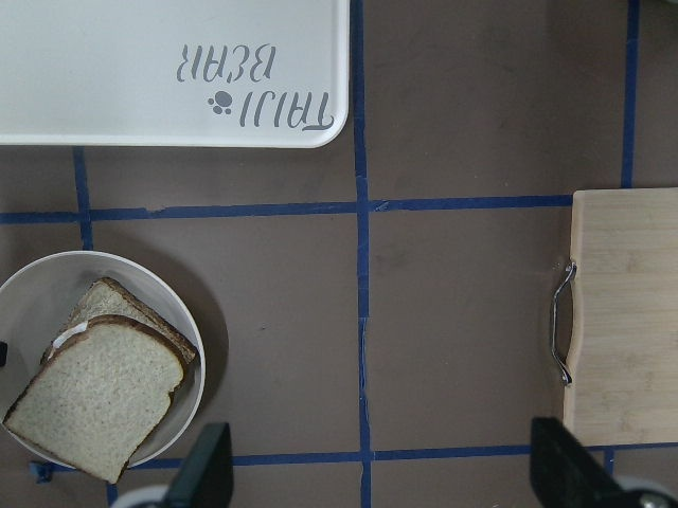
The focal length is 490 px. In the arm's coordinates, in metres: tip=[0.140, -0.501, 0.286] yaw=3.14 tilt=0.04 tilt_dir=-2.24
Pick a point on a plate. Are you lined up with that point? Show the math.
Plate: pixel (38, 296)
Spot straight below the gripper: (348, 292)
Gap right in the image ≈ -0.274 m
Gap up in the image ≈ 0.005 m
Image right, in the arm's axes = (cos(yaw), sin(yaw)) = (cos(3.14), sin(3.14)) = (-1.000, 0.002)
Image up, in the arm's axes = (-sin(yaw), cos(yaw)) = (-0.002, -1.000)
Move = gap right × image right + gap up × image up = -0.274 × (-1.000, 0.002) + 0.005 × (-0.002, -1.000) = (0.274, -0.006) m
New position = tip + move = (0.140, -0.501) + (0.274, -0.006) = (0.414, -0.507) m
Length of the move = √(0.274² + (-0.006)²) = 0.274 m
Lined up (within 0.02 m)? 0.274 ≥ 0.02, so no
